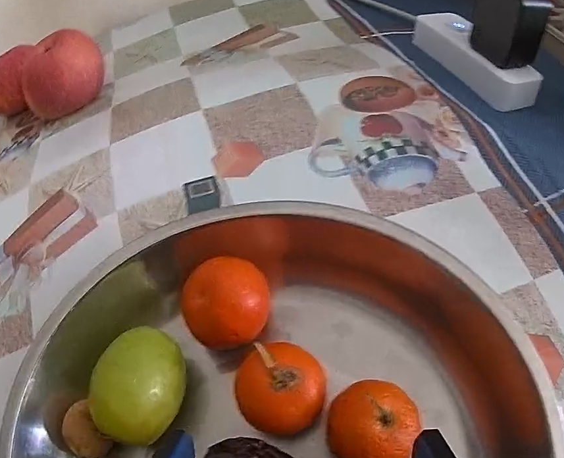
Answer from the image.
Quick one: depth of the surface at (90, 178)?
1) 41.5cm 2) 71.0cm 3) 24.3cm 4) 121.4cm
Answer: 3
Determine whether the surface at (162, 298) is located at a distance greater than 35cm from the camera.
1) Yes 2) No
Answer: 2
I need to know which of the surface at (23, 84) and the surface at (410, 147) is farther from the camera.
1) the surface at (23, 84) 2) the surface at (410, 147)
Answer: 1
